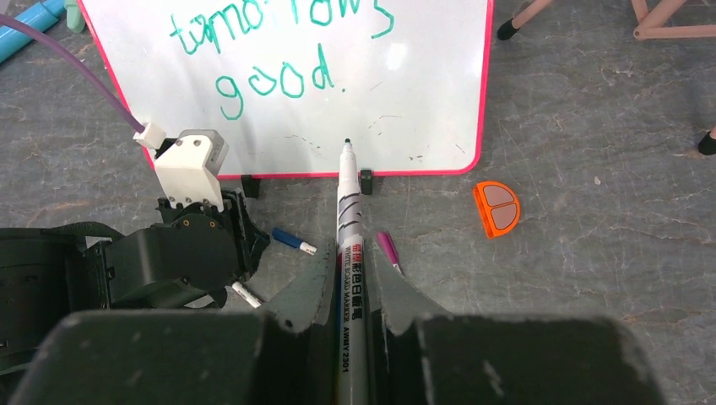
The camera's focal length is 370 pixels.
depth from camera for the marker at <349, 217>

5.5 inches.

Would you mind estimating how wide the orange half-round block at <496, 198> is?

1.7 inches.

How far is the orange half-round block at <496, 198> from me, looking through this camera?

16.1 inches.

